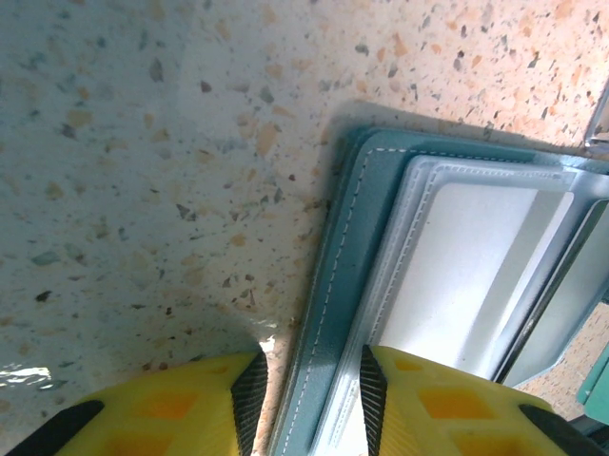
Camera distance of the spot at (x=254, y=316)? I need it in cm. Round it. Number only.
8
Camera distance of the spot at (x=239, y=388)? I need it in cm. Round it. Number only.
7
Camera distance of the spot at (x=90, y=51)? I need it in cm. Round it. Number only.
5
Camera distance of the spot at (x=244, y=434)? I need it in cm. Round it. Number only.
8
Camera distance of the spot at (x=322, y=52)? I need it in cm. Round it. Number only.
6
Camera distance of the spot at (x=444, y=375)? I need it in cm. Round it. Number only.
7
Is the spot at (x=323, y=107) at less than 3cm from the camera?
No
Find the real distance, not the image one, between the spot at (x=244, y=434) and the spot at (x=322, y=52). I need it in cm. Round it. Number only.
8
